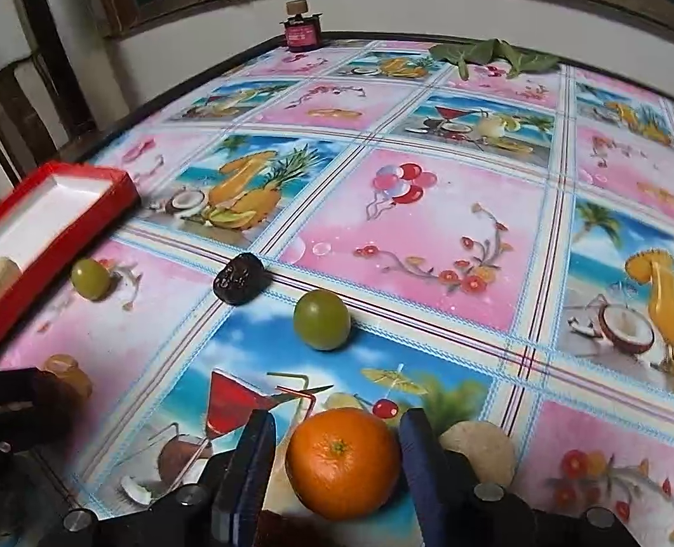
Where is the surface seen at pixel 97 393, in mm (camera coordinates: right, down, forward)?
(-120, 56, 162)

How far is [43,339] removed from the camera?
0.635 ft

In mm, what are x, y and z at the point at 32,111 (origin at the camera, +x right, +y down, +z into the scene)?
(-1310, -764, 1214)

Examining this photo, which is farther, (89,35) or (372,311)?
(89,35)

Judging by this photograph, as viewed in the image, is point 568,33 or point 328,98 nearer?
point 328,98

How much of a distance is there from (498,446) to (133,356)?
0.558 feet

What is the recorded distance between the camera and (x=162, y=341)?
0.180 metres

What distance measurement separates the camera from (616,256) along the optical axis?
0.184 m

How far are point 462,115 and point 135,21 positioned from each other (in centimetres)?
207.7

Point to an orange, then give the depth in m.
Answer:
[341, 462], 0.098 m

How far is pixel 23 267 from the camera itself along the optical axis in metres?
0.252

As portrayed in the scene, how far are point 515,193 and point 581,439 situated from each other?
0.523 ft

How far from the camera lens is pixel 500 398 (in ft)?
0.456

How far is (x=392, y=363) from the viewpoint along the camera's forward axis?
0.157m

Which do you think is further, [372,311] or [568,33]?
[568,33]

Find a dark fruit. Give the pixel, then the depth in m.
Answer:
[240,278], 0.184 m

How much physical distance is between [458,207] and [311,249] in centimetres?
9.0

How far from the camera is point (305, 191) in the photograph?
0.835ft

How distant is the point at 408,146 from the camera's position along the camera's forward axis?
279mm
